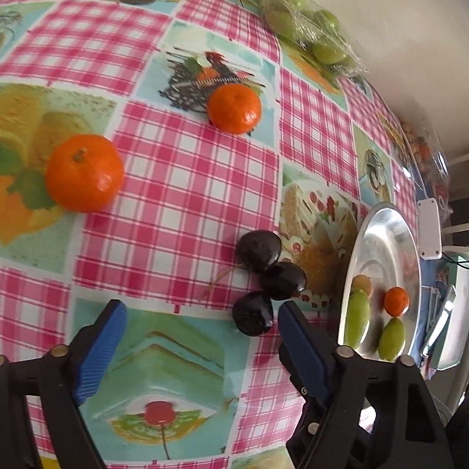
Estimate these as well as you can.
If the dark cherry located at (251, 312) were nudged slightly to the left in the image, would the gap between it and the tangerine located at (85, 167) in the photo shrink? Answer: Yes
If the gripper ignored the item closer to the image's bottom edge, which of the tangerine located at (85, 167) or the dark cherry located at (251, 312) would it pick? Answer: The tangerine
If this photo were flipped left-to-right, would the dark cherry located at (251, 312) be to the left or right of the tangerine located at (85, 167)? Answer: Left
